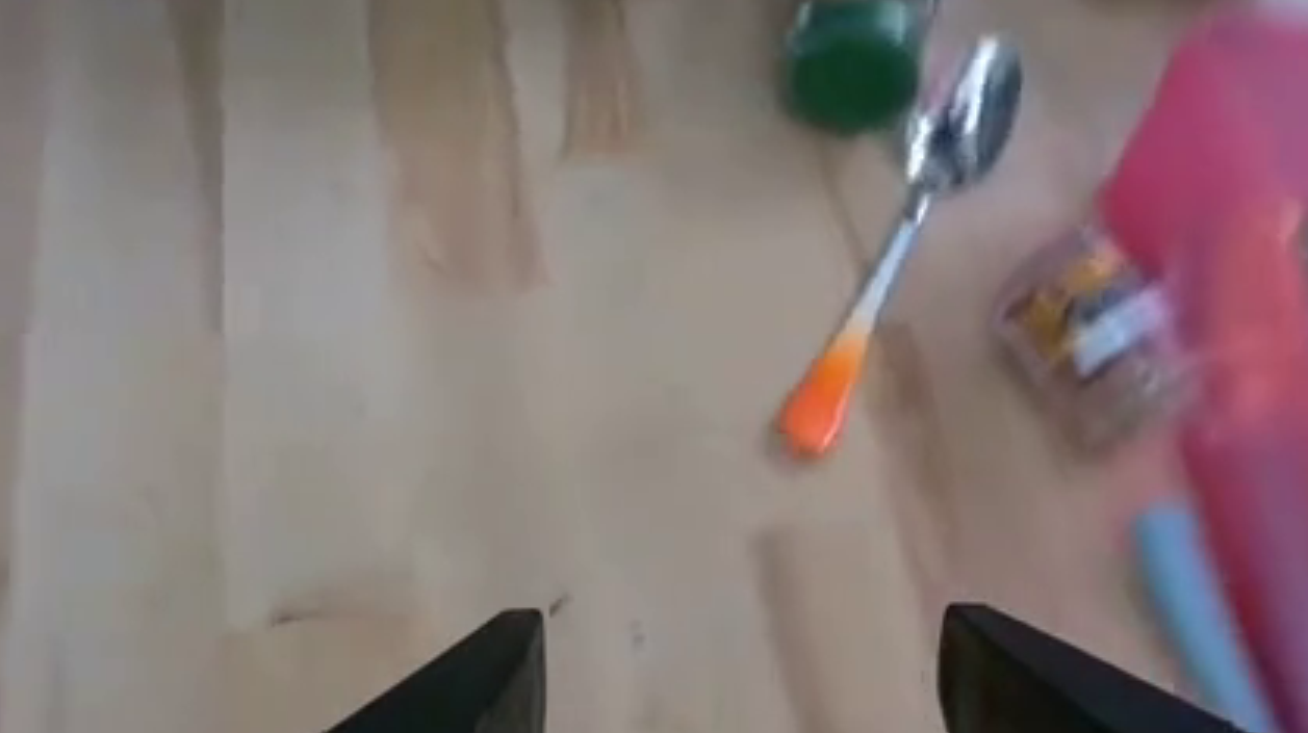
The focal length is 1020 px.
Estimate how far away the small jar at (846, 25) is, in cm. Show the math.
Physical size ≈ 4.0 cm
Edge pixels: (797, 15), (922, 41)
Apparent size = √((922 - 797)² + (41 - 15)²) = 128 px
Distance from the camera = focal length × physical size / apparent size = 1020 × 4.0 / 128 = 31.9 cm
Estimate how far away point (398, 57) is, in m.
0.323
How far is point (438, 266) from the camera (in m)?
0.290
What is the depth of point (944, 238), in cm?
33.4
